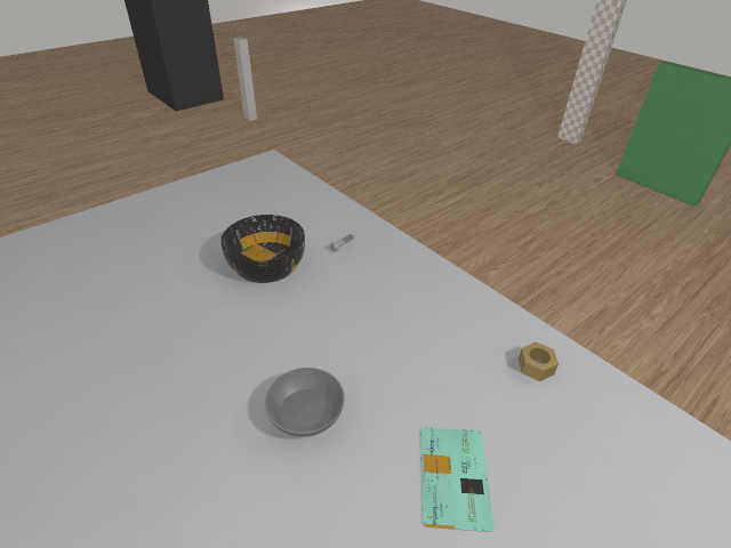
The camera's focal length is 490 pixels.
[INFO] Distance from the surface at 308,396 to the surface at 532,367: 217 millimetres
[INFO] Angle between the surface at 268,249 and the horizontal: 0°
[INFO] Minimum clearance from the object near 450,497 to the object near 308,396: 72 millimetres
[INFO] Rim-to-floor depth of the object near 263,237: 36 millimetres
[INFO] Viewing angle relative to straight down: 50°
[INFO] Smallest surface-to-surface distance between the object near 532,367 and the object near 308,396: 180 millimetres
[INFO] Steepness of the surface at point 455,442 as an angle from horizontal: 0°
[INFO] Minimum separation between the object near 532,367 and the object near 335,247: 258 millimetres
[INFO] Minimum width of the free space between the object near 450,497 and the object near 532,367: 86 millimetres
